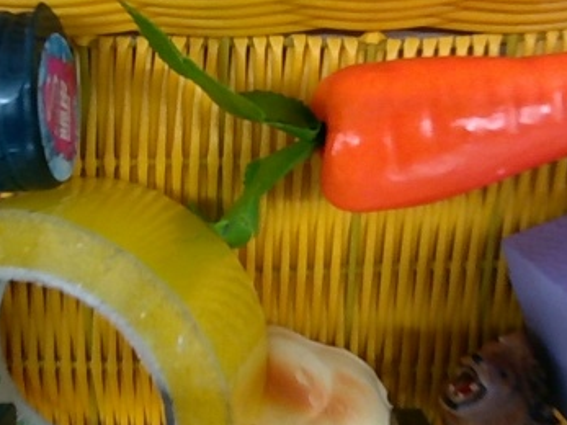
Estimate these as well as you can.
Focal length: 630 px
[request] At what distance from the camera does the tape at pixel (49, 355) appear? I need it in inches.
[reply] From the lens, the tape at pixel (49, 355) is about 8.4 in away.
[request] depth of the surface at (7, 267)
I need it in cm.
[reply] The surface at (7, 267) sits 15.3 cm from the camera.
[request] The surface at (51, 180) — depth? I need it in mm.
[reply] The estimated depth of the surface at (51, 180) from the camera is 158 mm.
